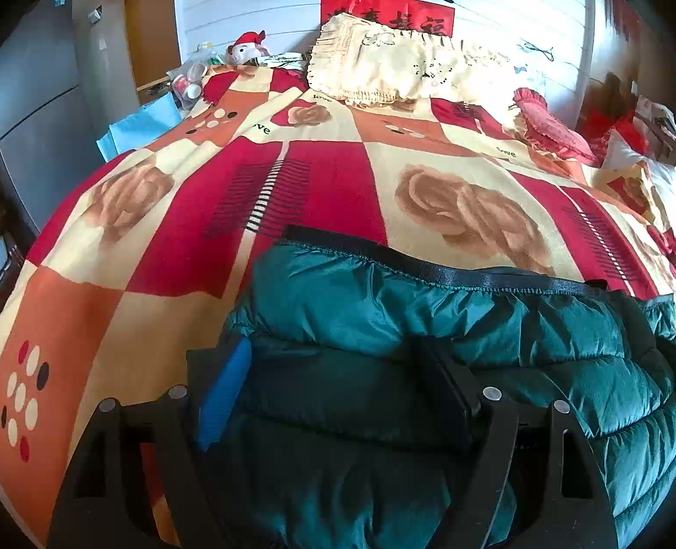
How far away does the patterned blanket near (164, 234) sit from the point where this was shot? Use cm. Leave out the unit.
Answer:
25.0
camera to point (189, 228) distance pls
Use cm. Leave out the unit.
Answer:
25.5
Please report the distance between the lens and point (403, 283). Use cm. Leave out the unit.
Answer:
11.6
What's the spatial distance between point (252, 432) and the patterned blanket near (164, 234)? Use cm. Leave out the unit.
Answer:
24.8
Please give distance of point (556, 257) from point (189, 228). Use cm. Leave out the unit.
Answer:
42.4
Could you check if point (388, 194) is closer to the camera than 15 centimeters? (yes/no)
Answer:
No.
